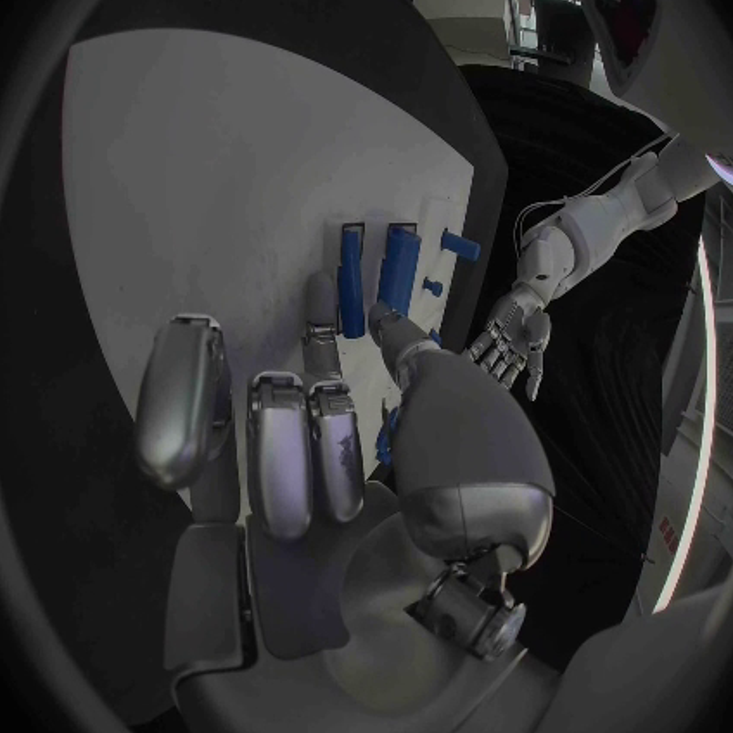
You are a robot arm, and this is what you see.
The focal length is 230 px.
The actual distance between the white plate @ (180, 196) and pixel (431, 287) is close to 222 mm.
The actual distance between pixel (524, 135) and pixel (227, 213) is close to 1496 mm.
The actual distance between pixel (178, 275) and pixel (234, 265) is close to 24 mm.
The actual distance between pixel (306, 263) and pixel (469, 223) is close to 329 mm.
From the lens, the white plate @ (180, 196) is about 57 mm away.
